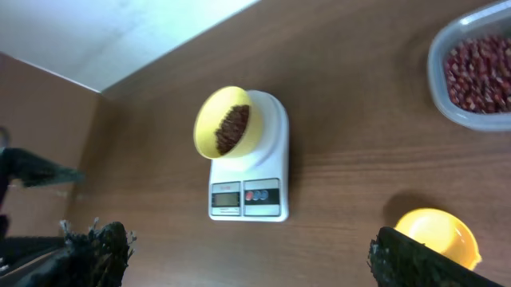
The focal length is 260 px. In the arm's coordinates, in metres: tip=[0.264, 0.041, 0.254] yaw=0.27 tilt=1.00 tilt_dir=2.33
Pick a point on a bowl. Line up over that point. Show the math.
Bowl: at (432, 226)
Going straight down, the gripper lands at: (391, 249)
Error right in the image: about 0.045 m
Error up in the image: about 0.020 m
Image right, in the arm's axes = (cos(yaw), sin(yaw)) = (cos(0.27), sin(0.27)) = (0.964, 0.267)
Image up, in the arm's axes = (-sin(yaw), cos(yaw)) = (-0.267, 0.964)
Move = error right * image right + error up * image up = 0.045 * (0.964, 0.267) + 0.020 * (-0.267, 0.964) = (0.038, 0.031) m
Target = tip + move = (0.264, 0.041) + (0.038, 0.031) = (0.302, 0.072) m
Length of the move = sqrt(0.038^2 + 0.031^2) = 0.049 m
Lined up to begin with (within 0.02 m)? 0.049 >= 0.02, so no
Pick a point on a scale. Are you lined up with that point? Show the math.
Scale: at (247, 176)
Going straight down, the gripper lands at: (391, 249)
Error right in the image: about -0.186 m
Error up in the image: about 0.110 m
Image right, in the arm's axes = (cos(yaw), sin(yaw)) = (cos(0.27), sin(0.27)) = (0.964, 0.267)
Image up, in the arm's axes = (-sin(yaw), cos(yaw)) = (-0.267, 0.964)
Move = error right * image right + error up * image up = -0.186 * (0.964, 0.267) + 0.110 * (-0.267, 0.964) = (-0.209, 0.056) m
Target = tip + move = (0.264, 0.041) + (-0.209, 0.056) = (0.055, 0.097) m
Length of the move = sqrt((-0.209)^2 + 0.056^2) = 0.216 m
Lined up (within 0.02 m)? 0.216 >= 0.02, so no
